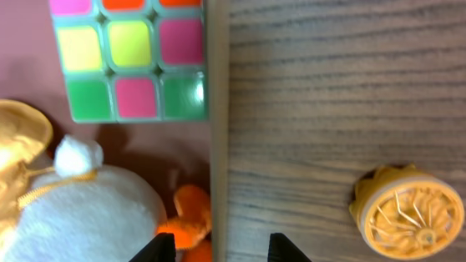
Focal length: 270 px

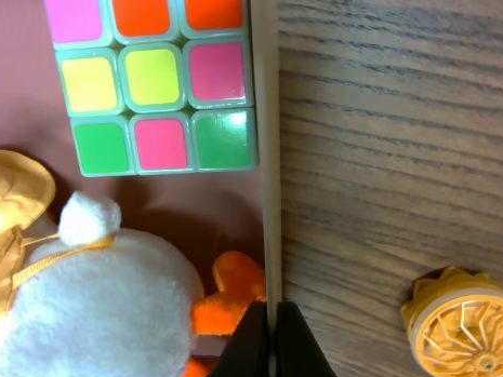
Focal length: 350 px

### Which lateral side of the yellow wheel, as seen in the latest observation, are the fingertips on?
Left.

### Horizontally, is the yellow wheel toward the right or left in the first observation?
Right.

